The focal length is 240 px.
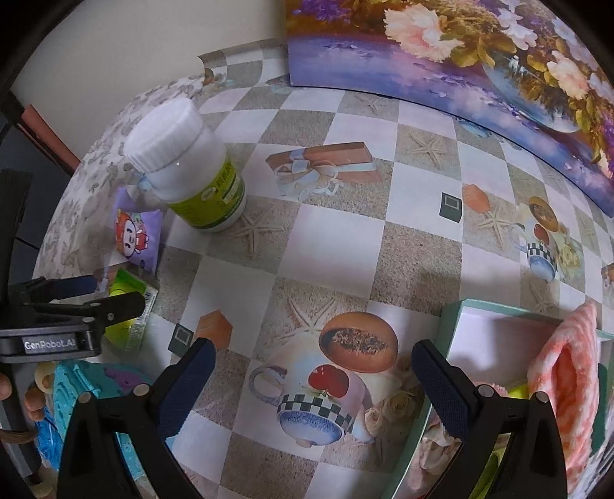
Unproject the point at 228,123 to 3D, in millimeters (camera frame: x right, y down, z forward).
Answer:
(-98, -175, 229)

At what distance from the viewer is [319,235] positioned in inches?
6.84

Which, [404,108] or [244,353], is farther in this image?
[404,108]

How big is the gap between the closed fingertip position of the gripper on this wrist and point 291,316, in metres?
0.03

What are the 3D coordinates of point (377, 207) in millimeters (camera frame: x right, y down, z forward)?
(52, -50, 175)

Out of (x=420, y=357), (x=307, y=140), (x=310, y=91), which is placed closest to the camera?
(x=420, y=357)

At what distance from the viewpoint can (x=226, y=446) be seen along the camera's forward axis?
134 millimetres

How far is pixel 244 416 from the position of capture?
14.1 centimetres

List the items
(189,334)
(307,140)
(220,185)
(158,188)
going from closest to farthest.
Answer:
(158,188)
(220,185)
(189,334)
(307,140)

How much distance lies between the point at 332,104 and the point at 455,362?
277 mm

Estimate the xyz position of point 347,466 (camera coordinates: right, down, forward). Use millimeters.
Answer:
(26, 139, 123)

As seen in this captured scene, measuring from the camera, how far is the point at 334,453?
0.417 feet

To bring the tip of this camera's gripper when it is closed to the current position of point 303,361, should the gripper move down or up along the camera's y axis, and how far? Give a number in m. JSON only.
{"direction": "down", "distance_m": 0.024}

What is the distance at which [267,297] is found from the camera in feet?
0.54

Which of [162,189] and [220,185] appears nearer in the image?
[162,189]

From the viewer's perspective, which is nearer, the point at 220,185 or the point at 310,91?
the point at 220,185

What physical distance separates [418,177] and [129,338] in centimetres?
28.0

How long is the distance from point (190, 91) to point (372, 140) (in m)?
0.34

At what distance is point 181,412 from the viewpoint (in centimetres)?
6.7

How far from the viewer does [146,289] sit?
0.16m

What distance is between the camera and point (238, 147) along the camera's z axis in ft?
0.70

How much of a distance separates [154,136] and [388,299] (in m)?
0.18

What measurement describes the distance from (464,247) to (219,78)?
0.42 meters

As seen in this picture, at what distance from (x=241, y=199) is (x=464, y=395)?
0.18 meters

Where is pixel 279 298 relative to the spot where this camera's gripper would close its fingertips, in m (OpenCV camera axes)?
(-0.023, -0.017, 0.034)

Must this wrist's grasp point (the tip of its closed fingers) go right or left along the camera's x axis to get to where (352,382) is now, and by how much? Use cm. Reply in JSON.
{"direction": "right", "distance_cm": 2.6}

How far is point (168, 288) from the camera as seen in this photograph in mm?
175
